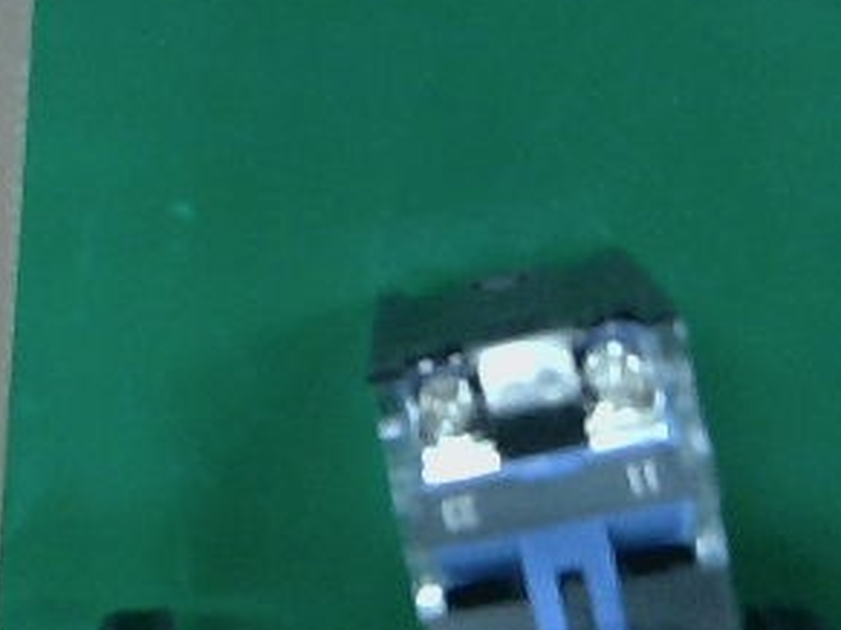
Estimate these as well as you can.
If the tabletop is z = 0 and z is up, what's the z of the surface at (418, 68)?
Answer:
0.0 cm
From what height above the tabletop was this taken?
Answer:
14.4 cm
